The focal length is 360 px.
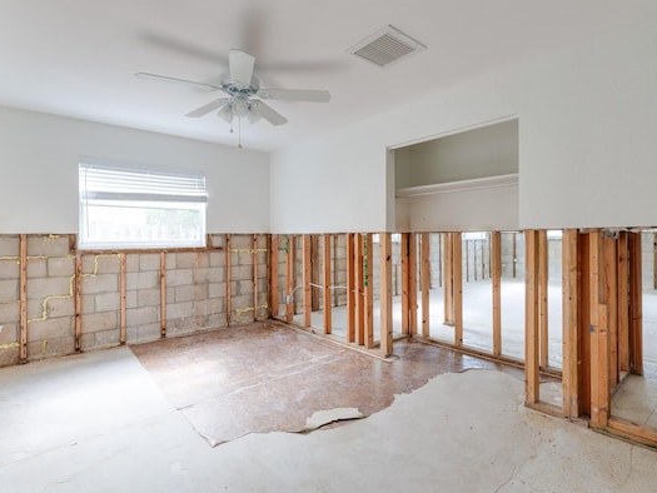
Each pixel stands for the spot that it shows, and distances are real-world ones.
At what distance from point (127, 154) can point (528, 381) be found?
201 inches

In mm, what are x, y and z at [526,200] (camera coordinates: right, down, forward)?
(1626, -378, 2923)

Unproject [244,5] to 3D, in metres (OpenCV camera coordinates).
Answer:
(-0.52, -1.50, 2.19)

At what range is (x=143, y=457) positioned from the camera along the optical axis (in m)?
2.35

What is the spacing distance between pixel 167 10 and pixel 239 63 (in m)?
0.52

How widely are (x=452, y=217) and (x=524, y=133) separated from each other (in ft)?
4.53

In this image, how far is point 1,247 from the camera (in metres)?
3.92

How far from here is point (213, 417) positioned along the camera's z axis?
2.83 metres

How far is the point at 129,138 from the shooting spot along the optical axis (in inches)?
182

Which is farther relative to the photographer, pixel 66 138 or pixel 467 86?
pixel 66 138

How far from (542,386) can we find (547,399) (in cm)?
30

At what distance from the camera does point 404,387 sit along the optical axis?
335 centimetres

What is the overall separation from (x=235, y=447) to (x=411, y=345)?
8.96 ft

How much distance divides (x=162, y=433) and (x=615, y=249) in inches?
153

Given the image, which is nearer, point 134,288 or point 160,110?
point 160,110

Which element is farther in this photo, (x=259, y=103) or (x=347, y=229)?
(x=347, y=229)

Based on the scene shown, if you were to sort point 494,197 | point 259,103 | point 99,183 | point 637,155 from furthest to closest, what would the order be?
point 99,183 → point 494,197 → point 259,103 → point 637,155

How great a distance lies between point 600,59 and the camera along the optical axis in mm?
2523

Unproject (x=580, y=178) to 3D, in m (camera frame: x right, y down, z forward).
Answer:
(1.88, -0.51, 2.65)

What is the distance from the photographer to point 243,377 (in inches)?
142

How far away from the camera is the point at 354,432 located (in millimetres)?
2591

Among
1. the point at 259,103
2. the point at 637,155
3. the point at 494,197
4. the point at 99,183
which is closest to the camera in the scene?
the point at 637,155

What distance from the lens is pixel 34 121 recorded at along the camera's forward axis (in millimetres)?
4026
